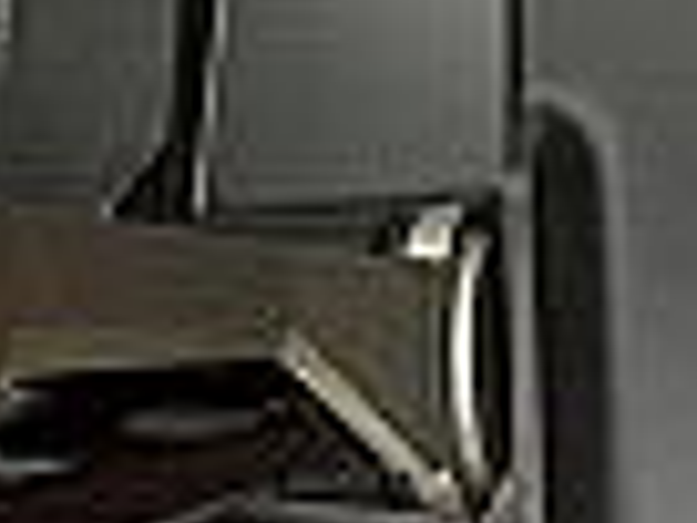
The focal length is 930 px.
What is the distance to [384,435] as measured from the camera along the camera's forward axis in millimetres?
302

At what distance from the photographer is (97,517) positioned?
0.215m

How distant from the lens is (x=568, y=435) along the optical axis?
0.374 meters

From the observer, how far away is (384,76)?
483 millimetres

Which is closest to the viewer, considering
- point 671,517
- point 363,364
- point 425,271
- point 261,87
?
point 363,364

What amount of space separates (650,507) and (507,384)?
7.3 centimetres

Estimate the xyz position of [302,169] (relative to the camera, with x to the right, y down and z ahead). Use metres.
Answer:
(-0.025, -0.049, 0.491)

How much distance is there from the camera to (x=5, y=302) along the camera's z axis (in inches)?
6.29

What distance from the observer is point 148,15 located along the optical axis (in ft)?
1.669

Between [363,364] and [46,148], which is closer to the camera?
[363,364]

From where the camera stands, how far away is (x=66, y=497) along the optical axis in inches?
8.24

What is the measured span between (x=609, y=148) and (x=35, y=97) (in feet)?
1.078

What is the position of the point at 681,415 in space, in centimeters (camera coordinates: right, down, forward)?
(13.1, 6.0, 37.7)

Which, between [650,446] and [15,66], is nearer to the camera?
[650,446]

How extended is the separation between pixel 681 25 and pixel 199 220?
0.258 m

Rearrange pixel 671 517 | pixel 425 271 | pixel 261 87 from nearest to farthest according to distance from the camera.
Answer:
1. pixel 425 271
2. pixel 671 517
3. pixel 261 87

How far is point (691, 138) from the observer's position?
15.37 inches

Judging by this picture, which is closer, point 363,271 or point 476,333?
point 363,271

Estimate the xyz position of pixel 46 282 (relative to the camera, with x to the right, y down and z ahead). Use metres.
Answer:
(-0.058, 0.004, 0.176)

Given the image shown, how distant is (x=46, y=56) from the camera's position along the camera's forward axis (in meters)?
0.536

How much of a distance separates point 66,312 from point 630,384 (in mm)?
266

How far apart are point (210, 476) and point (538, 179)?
196mm
